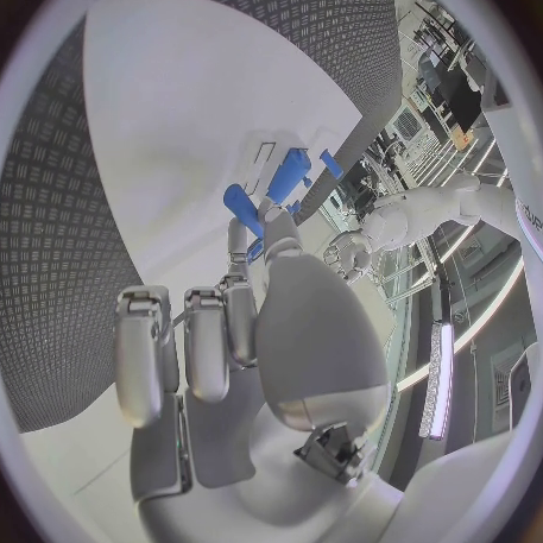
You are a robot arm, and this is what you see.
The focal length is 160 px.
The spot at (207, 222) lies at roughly 16.7 centimetres from the camera.
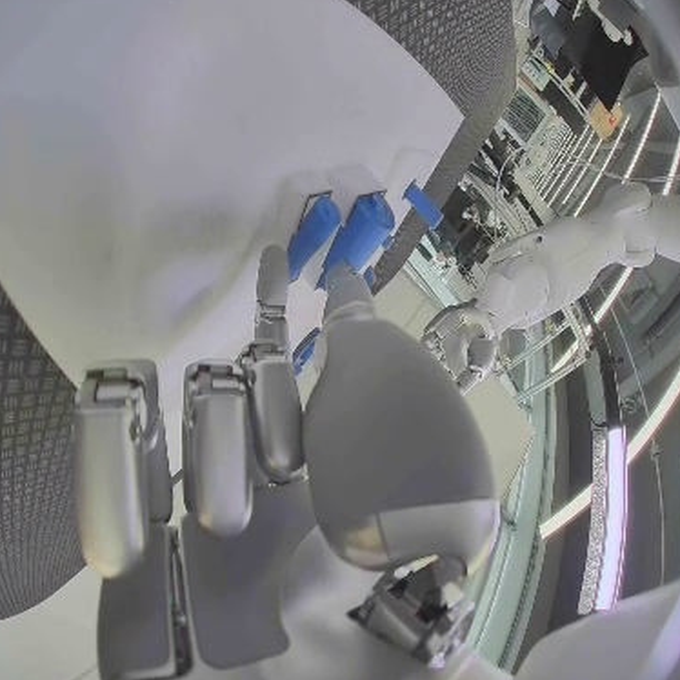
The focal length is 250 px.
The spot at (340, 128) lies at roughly 10.6 centimetres from the camera.
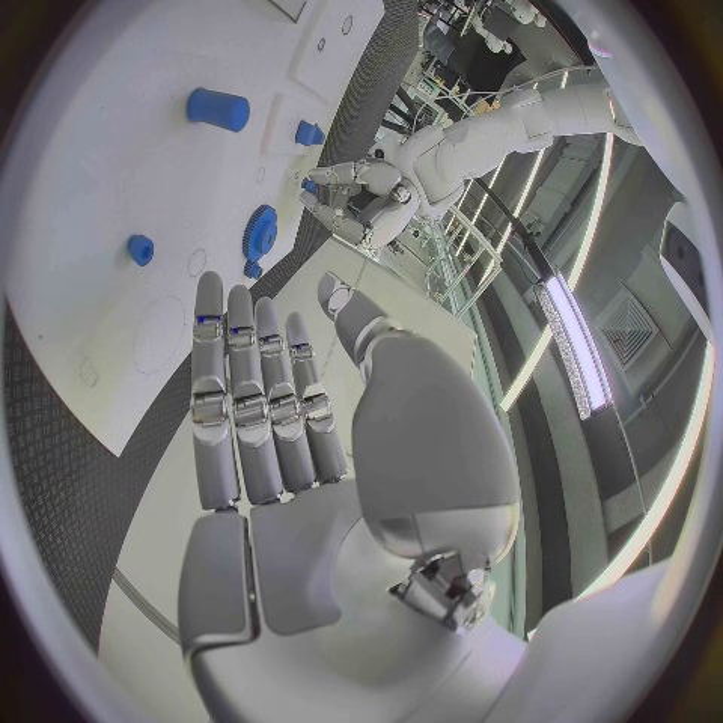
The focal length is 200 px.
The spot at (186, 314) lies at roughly 16.3 centimetres from the camera.
